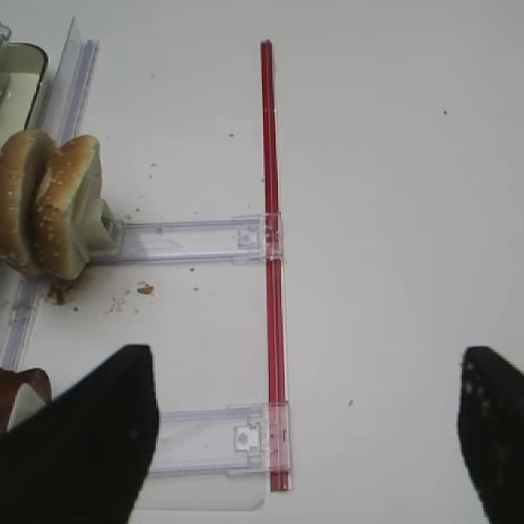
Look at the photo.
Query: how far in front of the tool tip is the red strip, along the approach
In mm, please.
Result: 226
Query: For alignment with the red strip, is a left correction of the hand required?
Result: yep
